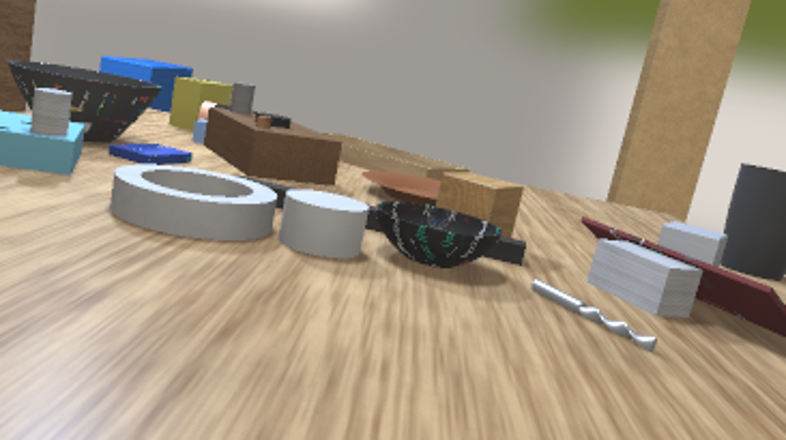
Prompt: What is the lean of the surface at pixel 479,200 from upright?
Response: 0 degrees

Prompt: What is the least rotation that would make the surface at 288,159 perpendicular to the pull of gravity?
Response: 90 degrees

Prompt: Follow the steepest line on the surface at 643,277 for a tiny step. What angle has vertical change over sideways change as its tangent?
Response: 90 degrees

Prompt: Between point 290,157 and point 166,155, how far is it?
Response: 5 in

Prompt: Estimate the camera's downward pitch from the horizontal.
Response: 11 degrees

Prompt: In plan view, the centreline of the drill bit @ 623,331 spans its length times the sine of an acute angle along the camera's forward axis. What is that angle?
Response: 59 degrees

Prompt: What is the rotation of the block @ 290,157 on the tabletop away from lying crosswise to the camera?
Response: 61 degrees

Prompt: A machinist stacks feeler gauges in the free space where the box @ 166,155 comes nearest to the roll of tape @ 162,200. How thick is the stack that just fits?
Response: 5 in

